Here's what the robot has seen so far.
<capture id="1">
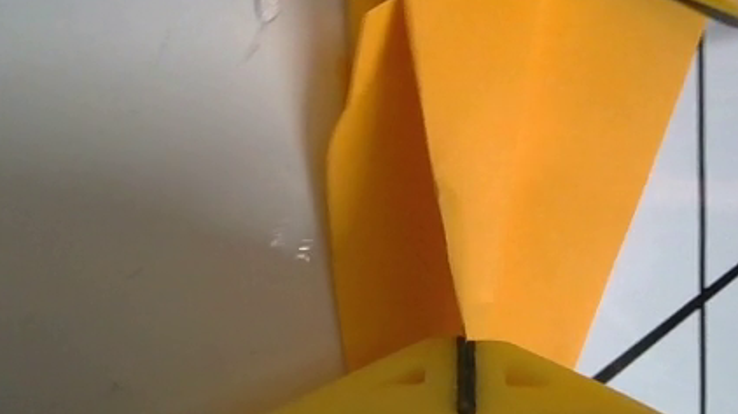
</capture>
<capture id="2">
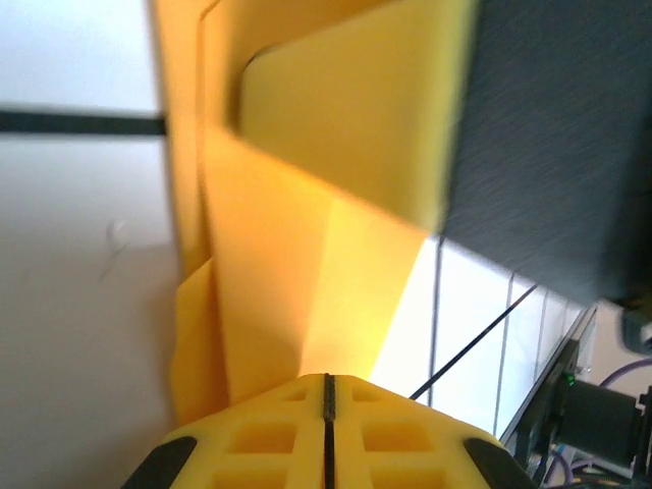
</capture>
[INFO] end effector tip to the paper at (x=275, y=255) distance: 1.4 inches
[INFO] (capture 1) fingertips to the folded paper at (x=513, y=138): right: 0.3 inches, up: 0.8 inches, forward: 1.1 inches
